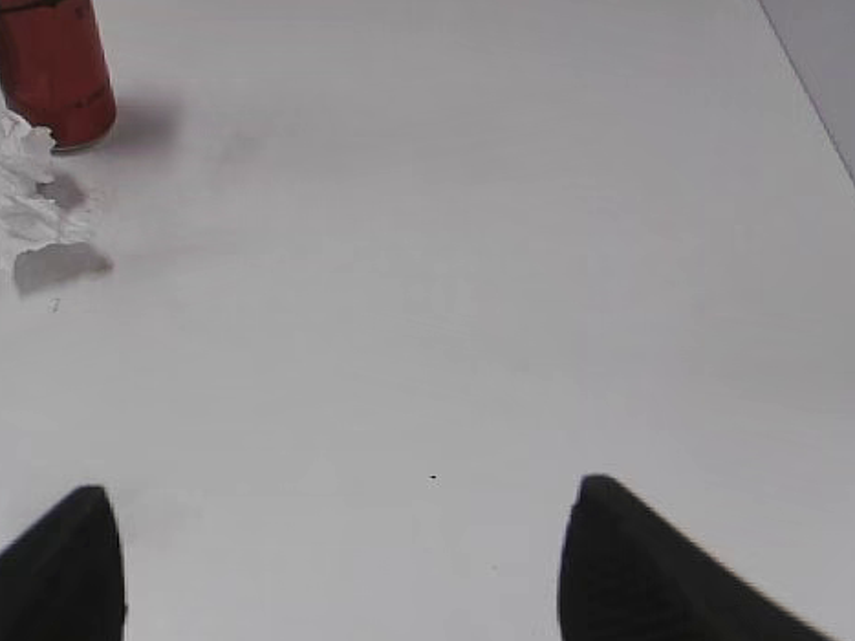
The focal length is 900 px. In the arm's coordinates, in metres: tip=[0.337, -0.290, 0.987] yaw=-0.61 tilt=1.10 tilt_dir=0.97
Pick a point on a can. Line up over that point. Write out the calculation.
Can: at (44, 44)
Spot straight below the gripper: below the image
Gap right in the image ~ -0.156 m
Gap up in the image ~ 0.380 m
Image right, in the arm's axes = (cos(yaw), sin(yaw)) = (cos(-0.61), sin(-0.61)) = (0.820, -0.573)
Image up, in the arm's axes = (-sin(yaw), cos(yaw)) = (0.573, 0.820)
Move = gap right * image right + gap up * image up = -0.156 * (0.820, -0.573) + 0.380 * (0.573, 0.820) = (0.090, 0.401) m
Target = tip + move = (0.337, -0.290) + (0.090, 0.401) = (0.427, 0.111) m
Length of the move = sqrt(0.090**2 + 0.401**2) = 0.411 m
Lined up to begin with (within 0.02 m)? 0.411 >= 0.02, so no
